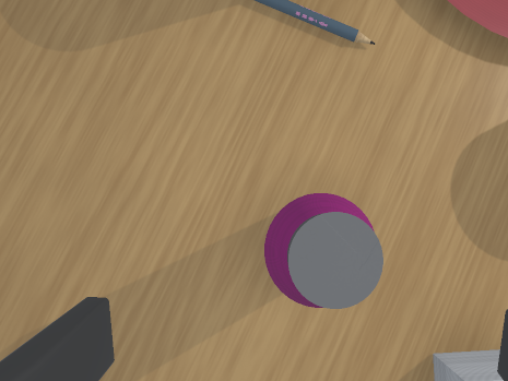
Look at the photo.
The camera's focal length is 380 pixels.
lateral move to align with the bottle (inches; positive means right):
0.2
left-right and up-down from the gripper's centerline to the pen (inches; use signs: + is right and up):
[-0.2, 4.5]
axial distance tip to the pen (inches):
7.8
